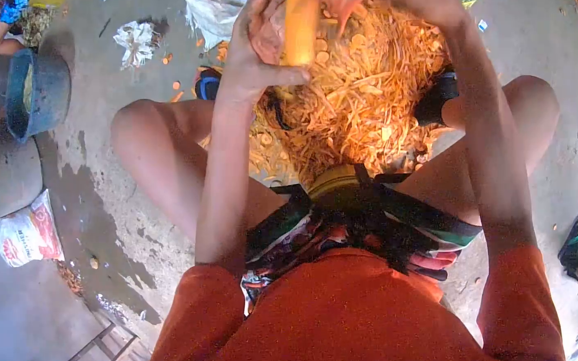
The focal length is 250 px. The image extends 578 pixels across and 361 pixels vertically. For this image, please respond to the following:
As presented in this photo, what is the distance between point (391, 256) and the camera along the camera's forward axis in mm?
370

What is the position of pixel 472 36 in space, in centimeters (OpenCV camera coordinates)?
(19.3, -14.6, 18.0)

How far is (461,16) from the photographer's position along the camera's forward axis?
16.8 cm

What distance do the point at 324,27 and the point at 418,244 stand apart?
1.575 ft

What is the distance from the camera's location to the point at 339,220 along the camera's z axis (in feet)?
1.428

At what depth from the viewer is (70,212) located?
3.773 feet

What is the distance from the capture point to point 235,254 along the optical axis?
32.7 centimetres

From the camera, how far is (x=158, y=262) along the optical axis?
3.517ft

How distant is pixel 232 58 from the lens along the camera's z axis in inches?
9.88

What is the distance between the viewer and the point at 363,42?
19.01 inches

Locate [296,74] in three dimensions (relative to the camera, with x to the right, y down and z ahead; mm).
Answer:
(6, -90, 202)

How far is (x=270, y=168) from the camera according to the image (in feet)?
2.722

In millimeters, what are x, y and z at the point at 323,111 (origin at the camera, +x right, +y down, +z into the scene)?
(92, -182, 651)
